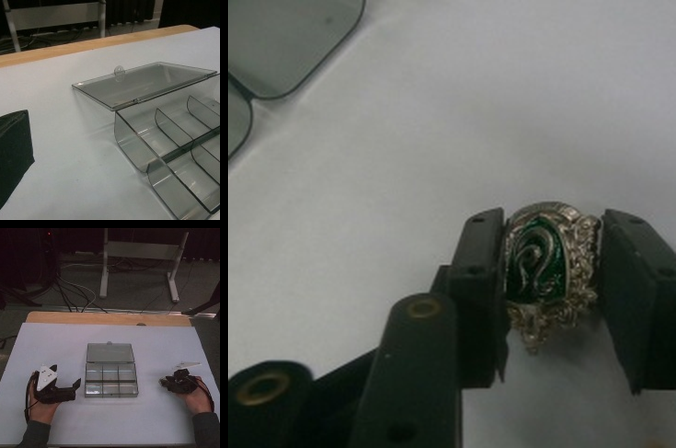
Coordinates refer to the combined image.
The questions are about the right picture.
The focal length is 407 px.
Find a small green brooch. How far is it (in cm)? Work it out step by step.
Pixel: (546, 268)
Endpoints: (544, 340), (555, 202)
Span in the image = √((555 − 544)² + (340 − 202)²) = 138 px
True span ≈ 3.2 cm
Distance from the camera = focal length × true span ÷ span in the image = 407 × 3.2 ÷ 138 = 9.4 cm
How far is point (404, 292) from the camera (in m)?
0.12
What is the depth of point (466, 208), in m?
0.13
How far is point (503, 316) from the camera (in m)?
0.08
